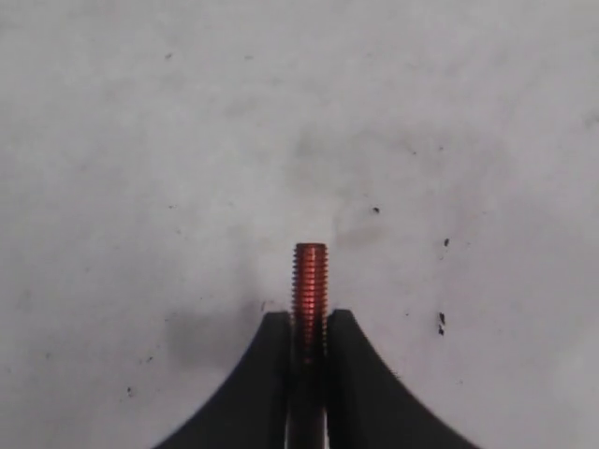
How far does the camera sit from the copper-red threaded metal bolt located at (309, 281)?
About 104 mm

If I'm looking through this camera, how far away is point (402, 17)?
About 179 mm

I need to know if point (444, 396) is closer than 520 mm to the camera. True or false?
True

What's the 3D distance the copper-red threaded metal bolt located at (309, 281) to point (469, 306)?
About 145 mm

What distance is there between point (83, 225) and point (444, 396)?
About 188 mm

